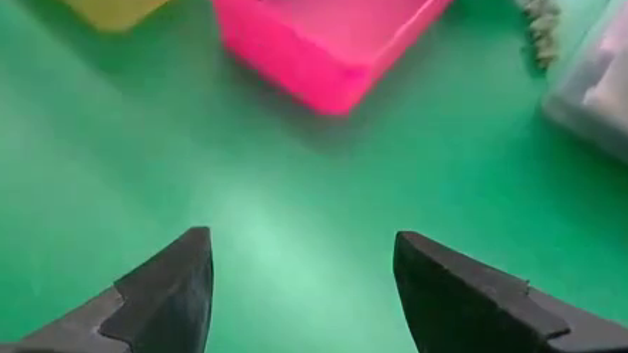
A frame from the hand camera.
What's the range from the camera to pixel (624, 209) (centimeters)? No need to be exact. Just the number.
32

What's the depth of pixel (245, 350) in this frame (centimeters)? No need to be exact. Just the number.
24

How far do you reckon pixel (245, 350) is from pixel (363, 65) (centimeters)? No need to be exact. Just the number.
16

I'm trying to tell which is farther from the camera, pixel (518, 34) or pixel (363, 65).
pixel (518, 34)

